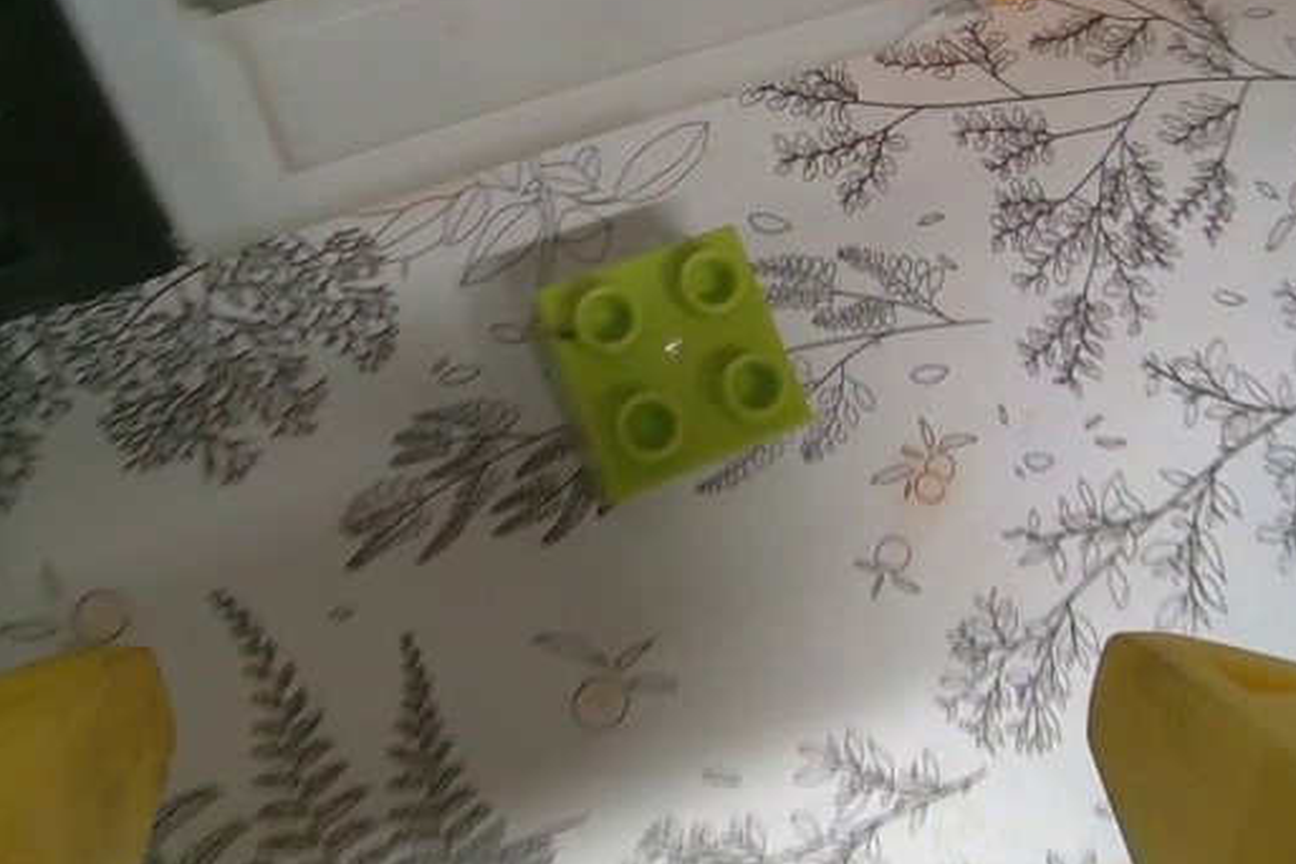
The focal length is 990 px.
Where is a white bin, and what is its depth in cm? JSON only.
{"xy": [554, 49], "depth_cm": 12.8}
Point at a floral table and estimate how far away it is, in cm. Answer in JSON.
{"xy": [1057, 554], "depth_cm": 16.2}
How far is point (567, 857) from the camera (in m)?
0.14
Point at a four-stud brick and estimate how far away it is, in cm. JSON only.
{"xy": [675, 370], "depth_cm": 13.9}
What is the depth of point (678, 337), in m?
0.14
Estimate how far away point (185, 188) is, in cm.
11.7
